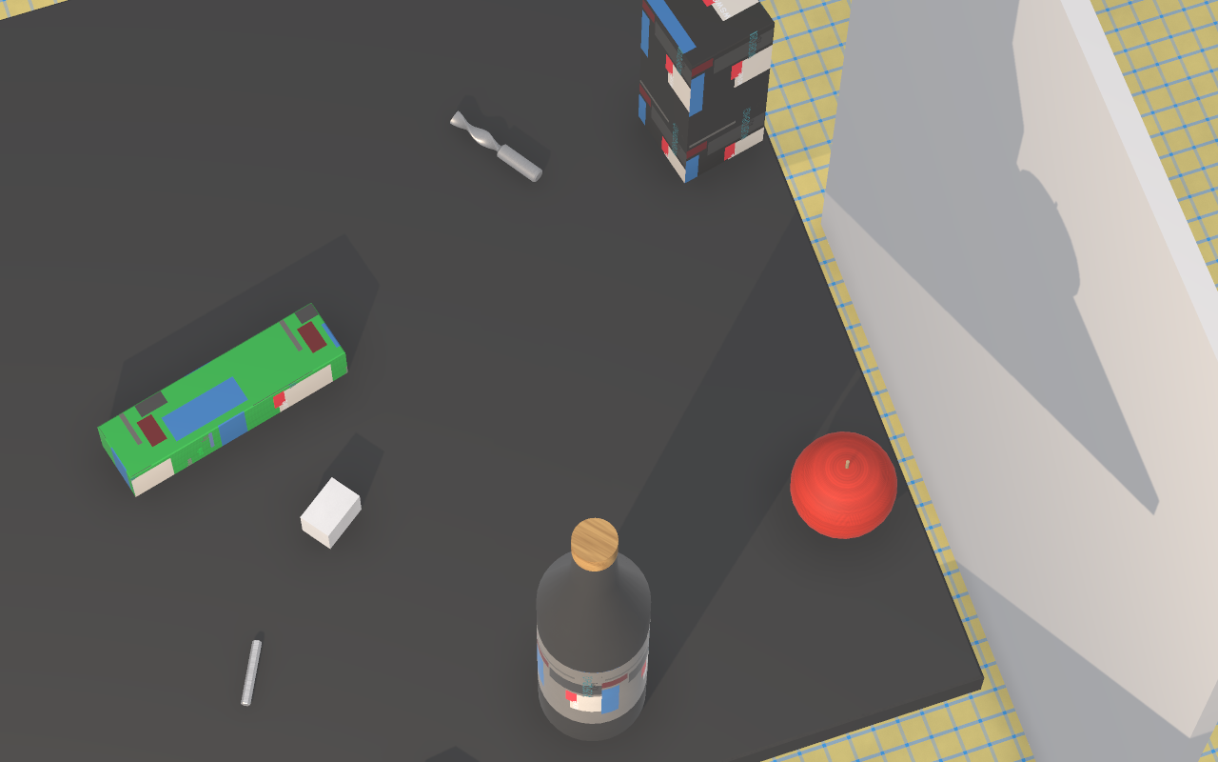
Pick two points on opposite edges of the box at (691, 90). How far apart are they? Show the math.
Real size ≈ 9.7 cm
Edge pixels: (639, 88), (767, 93)
Size in pixels = √((767 - 639)² + (93 - 88)²) = 128 px
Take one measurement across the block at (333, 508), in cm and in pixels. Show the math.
Real size ≈ 4.2 cm
Edge pixels: (312, 536), (349, 490)
Size in pixels = √((349 - 312)² + (536 - 490)²) = 59 px
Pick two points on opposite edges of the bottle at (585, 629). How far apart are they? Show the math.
Real size ≈ 7.4 cm
Edge pixels: (537, 629), (649, 629)
Size in pixels = 649 - 537 = 112 px
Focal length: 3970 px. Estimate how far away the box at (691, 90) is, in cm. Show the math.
Depth = focal length · real size / size in pixels = 3970 · 9.7 / 128 = 300.9 cm
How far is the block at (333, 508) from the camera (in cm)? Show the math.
Depth = focal length · real size / size in pixels = 3970 · 4.2 / 59 = 282.6 cm
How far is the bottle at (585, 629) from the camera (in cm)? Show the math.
Depth = focal length · real size / size in pixels = 3970 · 7.4 / 112 = 262.3 cm
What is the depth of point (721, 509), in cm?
285.1
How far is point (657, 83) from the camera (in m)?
2.88
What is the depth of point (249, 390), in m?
2.84
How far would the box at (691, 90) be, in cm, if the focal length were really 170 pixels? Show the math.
Depth = focal length · real size / size in pixels = 170 · 9.7 / 128 = 12.9 cm
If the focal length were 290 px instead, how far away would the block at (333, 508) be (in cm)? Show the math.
Depth = focal length · real size / size in pixels = 290 · 4.2 / 59 = 20.6 cm
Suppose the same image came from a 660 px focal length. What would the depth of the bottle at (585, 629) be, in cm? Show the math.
Depth = focal length · real size / size in pixels = 660 · 7.4 / 112 = 43.6 cm
